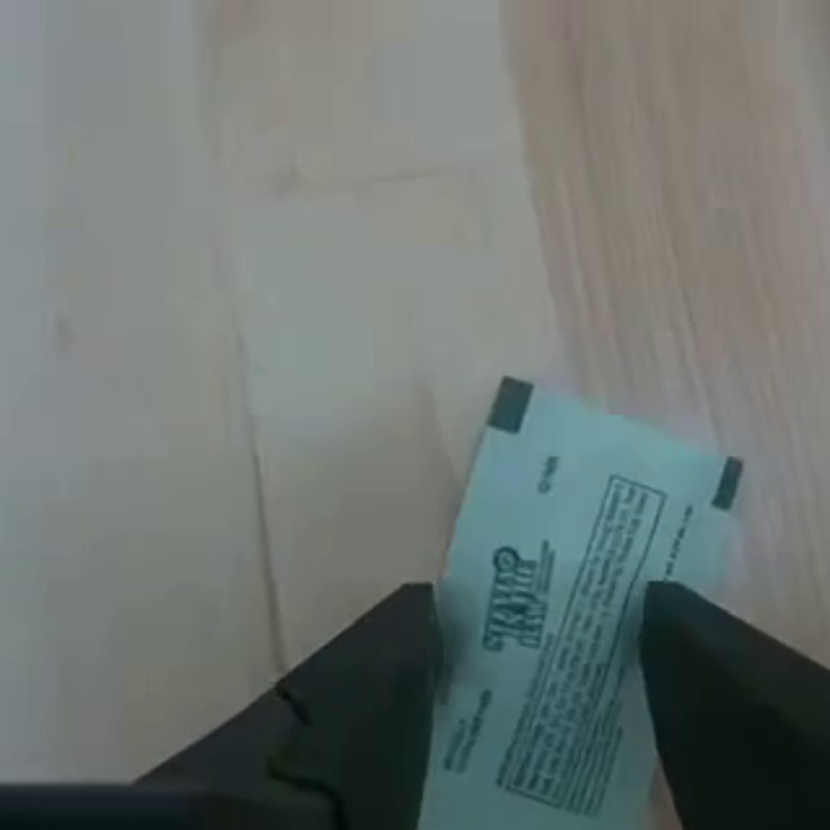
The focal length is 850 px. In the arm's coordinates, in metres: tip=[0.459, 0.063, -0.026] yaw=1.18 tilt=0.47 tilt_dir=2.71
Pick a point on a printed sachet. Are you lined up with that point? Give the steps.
Printed sachet: pixel (566, 636)
Where the gripper would land: (542, 617)
Error right in the picture ~ 0.000 m
Error up in the picture ~ -0.001 m
Picture right, in the arm's axes = (cos(yaw), sin(yaw)) = (cos(1.18), sin(1.18)) = (0.381, 0.925)
Picture up, in the arm's axes = (-sin(yaw), cos(yaw)) = (-0.925, 0.381)
Move = error right * picture right + error up * picture up = 0.000 * (0.381, 0.925) + (-0.001) * (-0.925, 0.381) = (0.001, 0.000) m
Target = tip + move = (0.459, 0.063) + (0.001, 0.000) = (0.460, 0.063) m
Length of the move = sqrt(0.001**2 + 0.000**2) = 0.001 m
Lined up (within 0.02 m)? 0.001 < 0.02, so yes
